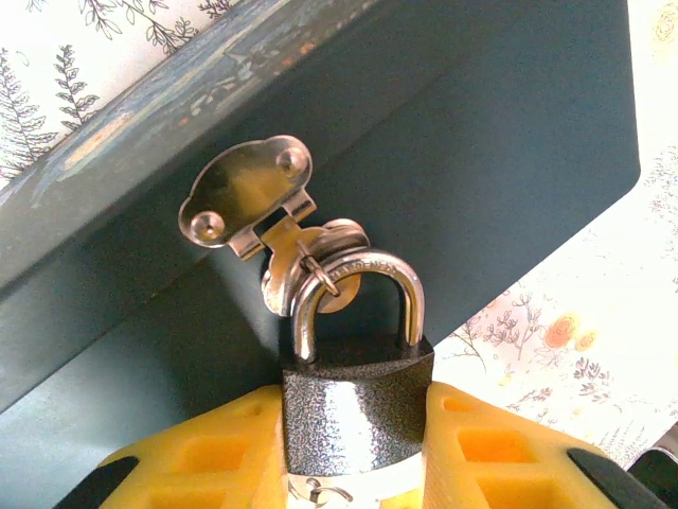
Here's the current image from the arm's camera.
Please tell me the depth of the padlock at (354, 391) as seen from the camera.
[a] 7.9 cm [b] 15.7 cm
a
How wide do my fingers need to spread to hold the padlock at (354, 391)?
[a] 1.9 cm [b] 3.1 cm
b
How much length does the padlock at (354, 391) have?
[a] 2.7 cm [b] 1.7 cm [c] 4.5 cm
c
